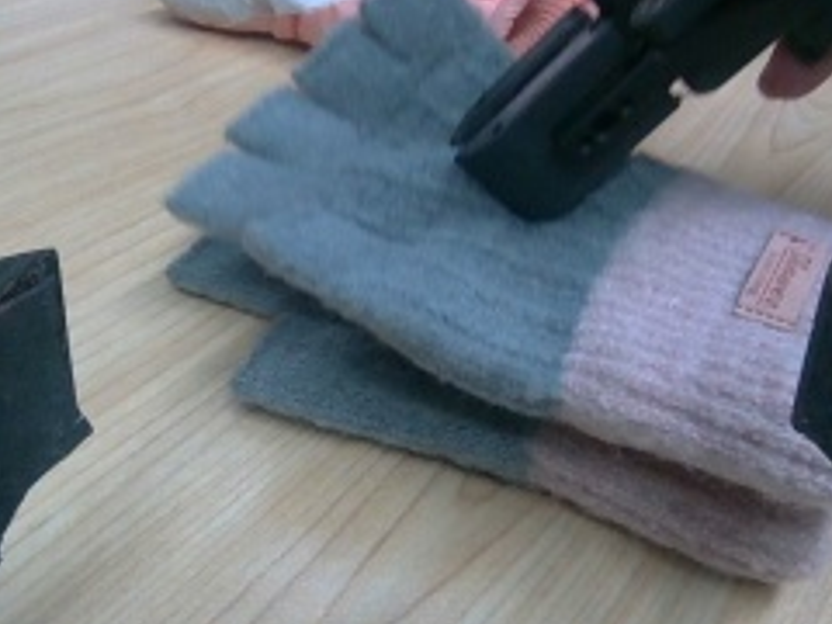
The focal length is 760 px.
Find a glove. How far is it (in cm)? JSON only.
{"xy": [320, 376], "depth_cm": 16.6}
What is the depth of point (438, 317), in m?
0.15
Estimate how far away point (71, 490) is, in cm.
15.0
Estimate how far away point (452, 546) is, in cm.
14.1
